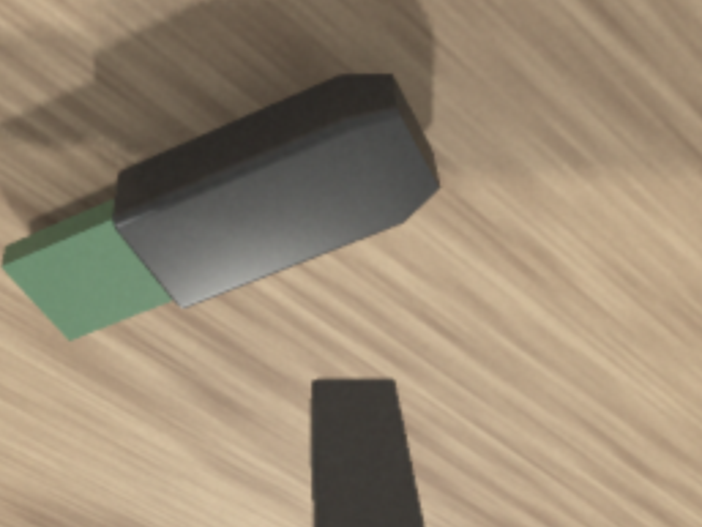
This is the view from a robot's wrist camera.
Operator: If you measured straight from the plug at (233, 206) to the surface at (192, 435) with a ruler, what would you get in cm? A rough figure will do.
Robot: Roughly 6 cm
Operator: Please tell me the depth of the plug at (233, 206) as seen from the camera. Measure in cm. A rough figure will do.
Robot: Roughly 14 cm
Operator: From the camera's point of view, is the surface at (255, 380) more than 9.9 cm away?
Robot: Yes
